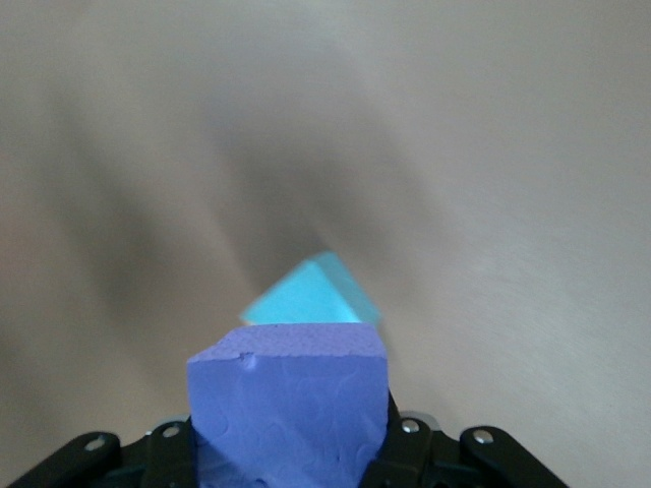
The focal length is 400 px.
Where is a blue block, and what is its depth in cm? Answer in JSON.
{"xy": [319, 292], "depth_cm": 24.1}
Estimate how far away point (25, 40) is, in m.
0.342
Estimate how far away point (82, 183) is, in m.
0.339
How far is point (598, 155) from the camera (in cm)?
24.8
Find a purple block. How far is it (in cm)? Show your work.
Pixel: (290, 399)
Edges: (191, 408), (386, 404)
Size in pixels = √((386 - 191)² + (408 - 404)²) = 195 px
Actual size ≈ 5.4 cm
Depth = focal length × actual size / size in pixels = 400 × 5.4 / 195 = 11.1 cm
